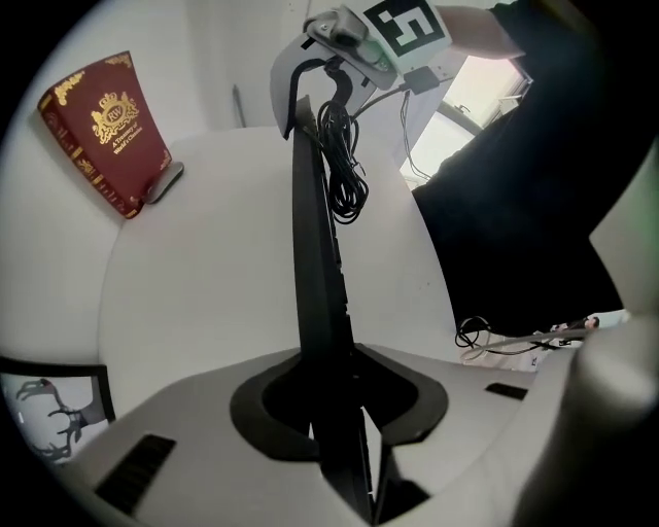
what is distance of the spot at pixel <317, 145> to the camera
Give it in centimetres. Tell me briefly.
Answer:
About 11.8 cm.
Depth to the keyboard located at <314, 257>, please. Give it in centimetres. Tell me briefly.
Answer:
Maybe 9.0 cm.
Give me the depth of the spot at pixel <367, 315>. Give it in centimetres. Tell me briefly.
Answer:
About 18.8 cm.
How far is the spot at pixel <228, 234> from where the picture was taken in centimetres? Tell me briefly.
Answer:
Its depth is about 19.2 cm.
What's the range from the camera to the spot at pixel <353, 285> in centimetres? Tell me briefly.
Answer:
Its depth is about 19.9 cm.
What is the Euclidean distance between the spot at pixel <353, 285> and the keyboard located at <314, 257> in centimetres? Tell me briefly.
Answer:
It comes to 12.0 cm.
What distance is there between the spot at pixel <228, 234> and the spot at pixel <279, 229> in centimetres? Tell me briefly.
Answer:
That's roughly 7.4 cm.
